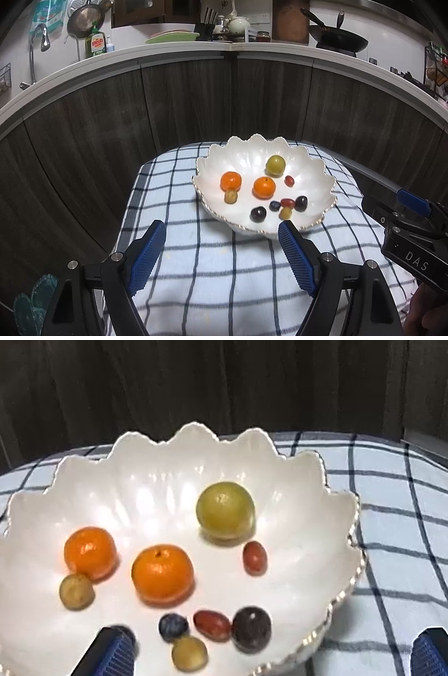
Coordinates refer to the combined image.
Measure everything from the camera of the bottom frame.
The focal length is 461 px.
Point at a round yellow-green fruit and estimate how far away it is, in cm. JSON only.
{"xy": [225, 508], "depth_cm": 36.2}
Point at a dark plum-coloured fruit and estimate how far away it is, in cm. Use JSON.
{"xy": [251, 627], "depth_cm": 28.7}
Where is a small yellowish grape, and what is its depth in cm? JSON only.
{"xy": [189, 654], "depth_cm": 27.7}
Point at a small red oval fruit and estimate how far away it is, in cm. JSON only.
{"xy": [255, 557], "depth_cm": 34.9}
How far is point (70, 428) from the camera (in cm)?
67.8
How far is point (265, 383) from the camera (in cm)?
80.8
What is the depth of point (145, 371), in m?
0.738
